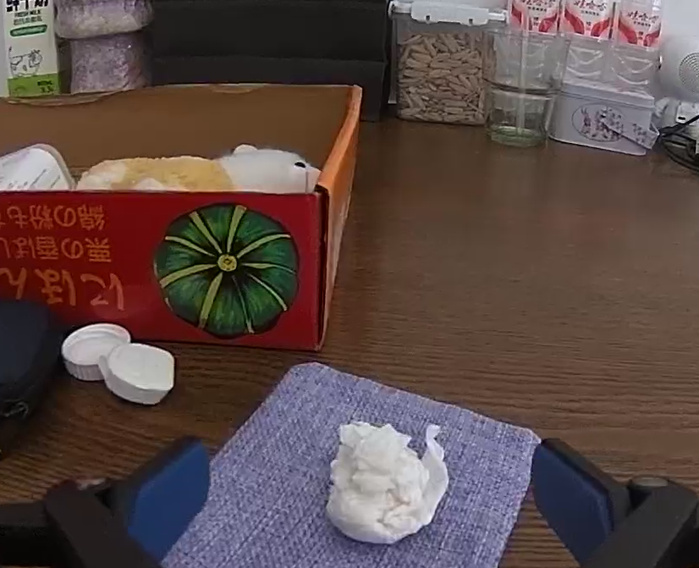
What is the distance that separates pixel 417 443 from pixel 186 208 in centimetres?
12.1

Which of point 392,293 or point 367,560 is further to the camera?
point 392,293

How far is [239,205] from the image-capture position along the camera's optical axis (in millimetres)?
231

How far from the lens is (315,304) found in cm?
25.2

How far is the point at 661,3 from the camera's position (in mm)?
617

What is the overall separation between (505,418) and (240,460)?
10.0cm

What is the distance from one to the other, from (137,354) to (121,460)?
49mm

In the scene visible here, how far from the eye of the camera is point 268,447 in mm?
206

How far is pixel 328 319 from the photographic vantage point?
0.291 m

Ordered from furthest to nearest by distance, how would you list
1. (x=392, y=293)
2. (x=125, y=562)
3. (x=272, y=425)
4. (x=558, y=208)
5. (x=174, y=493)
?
(x=558, y=208) → (x=392, y=293) → (x=272, y=425) → (x=174, y=493) → (x=125, y=562)

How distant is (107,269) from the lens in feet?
0.815

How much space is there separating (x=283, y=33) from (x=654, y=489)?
0.617 meters

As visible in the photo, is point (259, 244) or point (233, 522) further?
point (259, 244)

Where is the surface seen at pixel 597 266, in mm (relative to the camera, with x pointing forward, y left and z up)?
(350, -145, 11)

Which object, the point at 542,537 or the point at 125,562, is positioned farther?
the point at 542,537

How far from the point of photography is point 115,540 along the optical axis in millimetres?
72

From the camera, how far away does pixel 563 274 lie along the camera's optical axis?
340mm

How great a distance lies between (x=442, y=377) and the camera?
0.828 ft

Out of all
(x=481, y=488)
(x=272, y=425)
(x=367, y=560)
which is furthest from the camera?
(x=272, y=425)

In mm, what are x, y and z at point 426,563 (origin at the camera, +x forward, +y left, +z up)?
(166, -22, -79)

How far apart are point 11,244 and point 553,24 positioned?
0.594 m

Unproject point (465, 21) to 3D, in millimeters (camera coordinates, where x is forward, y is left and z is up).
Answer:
(587, -115, 264)

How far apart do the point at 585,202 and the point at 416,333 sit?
23.8 centimetres
